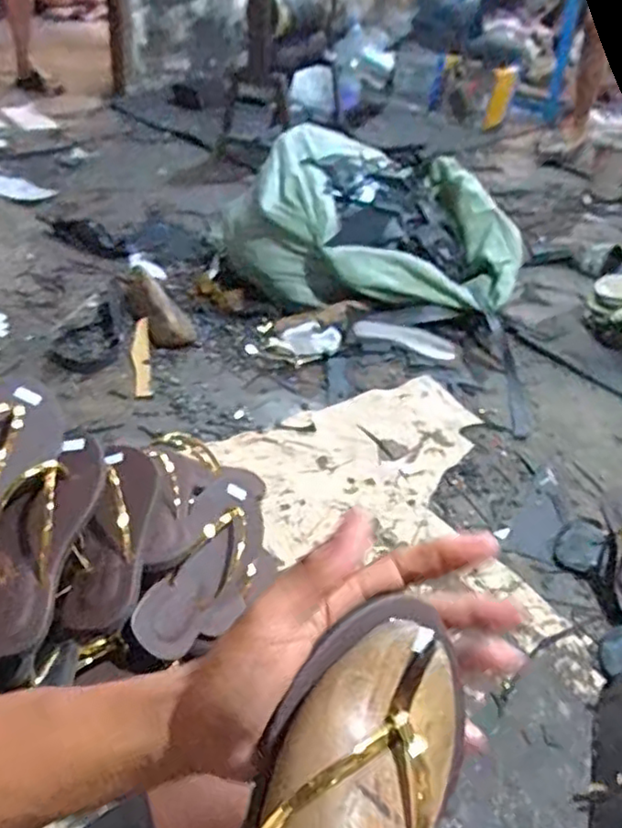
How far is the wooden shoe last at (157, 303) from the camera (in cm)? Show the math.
Opposite edges: (130, 271), (192, 345)
Real size: about 19.6 cm
Apparent size = sqrt((192 - 130)^2 + (345 - 271)^2) = 97 px
Focal length: about 650 px
Depth = focal length * real size / apparent size = 650 * 19.6 / 97 = 131.3 cm
